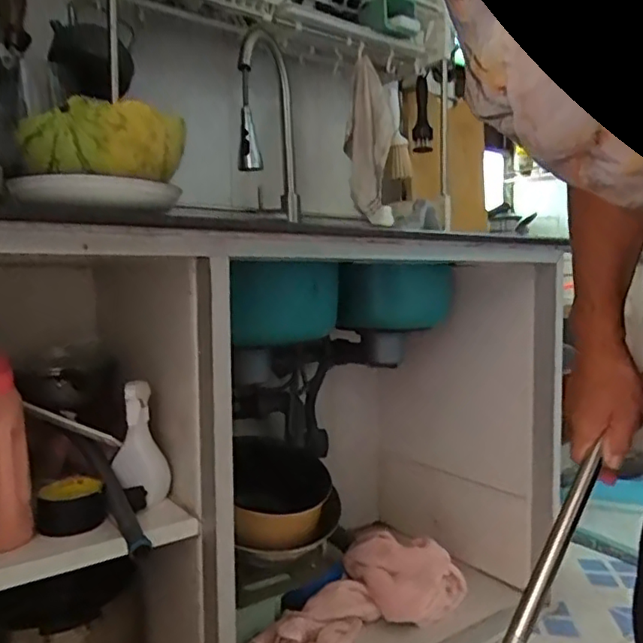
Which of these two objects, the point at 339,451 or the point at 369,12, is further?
the point at 339,451

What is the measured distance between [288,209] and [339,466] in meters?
0.69

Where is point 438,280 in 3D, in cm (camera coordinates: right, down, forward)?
(26.0, -9.1, 133.2)

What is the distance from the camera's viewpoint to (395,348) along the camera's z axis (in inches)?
51.33

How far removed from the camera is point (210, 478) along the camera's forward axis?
2.708ft

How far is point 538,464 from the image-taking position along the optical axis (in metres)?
1.32

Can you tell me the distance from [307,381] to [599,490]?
0.90 metres

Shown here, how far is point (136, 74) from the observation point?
1.13 meters

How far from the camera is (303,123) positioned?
149.6cm

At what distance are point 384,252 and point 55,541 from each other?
63.0cm

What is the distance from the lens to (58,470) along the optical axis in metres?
1.04

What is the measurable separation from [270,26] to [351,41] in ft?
0.61

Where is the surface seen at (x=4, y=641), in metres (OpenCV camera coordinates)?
(-0.461, 0.466, 0.869)

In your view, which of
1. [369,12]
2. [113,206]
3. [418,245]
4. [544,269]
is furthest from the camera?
[369,12]

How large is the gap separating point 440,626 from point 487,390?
0.64 meters

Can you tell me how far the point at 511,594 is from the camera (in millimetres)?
1250

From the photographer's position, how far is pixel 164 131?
726 millimetres

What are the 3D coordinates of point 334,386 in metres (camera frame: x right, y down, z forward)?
(0.034, 0.170, 1.562)

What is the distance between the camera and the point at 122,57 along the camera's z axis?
1.05 metres

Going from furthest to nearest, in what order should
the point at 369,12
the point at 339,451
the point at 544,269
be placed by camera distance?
the point at 339,451, the point at 369,12, the point at 544,269

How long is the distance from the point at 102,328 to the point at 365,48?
0.89 meters

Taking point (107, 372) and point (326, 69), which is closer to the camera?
point (107, 372)

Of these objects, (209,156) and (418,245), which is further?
(209,156)
